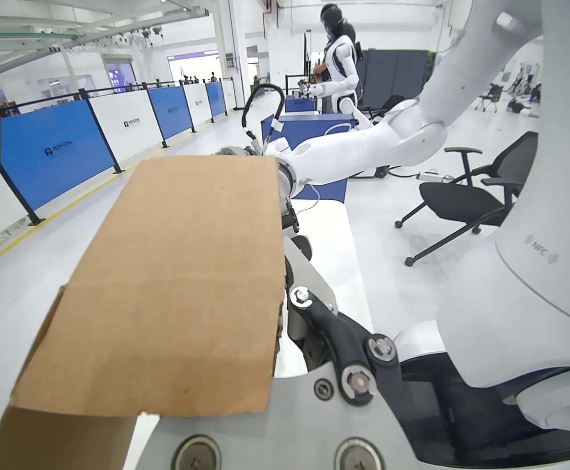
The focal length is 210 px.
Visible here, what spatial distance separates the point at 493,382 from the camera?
25.8 centimetres

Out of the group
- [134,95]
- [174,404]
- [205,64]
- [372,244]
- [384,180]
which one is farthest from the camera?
[205,64]

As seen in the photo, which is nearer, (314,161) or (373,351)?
(373,351)

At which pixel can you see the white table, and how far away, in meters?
(329, 232), 0.623 meters

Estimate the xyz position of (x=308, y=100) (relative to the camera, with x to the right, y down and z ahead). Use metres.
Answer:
(0.381, -1.698, 2.539)

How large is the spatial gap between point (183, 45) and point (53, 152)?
588.1 centimetres

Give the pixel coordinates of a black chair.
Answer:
(468, 199)

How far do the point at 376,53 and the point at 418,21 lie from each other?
2.162 metres

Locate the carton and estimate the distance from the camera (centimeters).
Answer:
(178, 277), 6.8 centimeters

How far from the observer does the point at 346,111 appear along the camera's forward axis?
214.9cm

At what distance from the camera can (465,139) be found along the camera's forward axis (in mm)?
3566

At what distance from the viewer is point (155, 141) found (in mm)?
3932

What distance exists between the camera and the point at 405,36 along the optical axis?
5199 mm

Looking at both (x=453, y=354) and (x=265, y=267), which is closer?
(x=265, y=267)

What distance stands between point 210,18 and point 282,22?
207.6 cm

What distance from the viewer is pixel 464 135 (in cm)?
374.7

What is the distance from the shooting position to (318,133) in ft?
4.607

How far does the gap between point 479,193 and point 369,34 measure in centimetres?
677.9

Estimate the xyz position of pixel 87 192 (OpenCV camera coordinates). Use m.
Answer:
(-2.476, -0.623, 2.655)

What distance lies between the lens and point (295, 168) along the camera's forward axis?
357 millimetres

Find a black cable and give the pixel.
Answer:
[282,101]
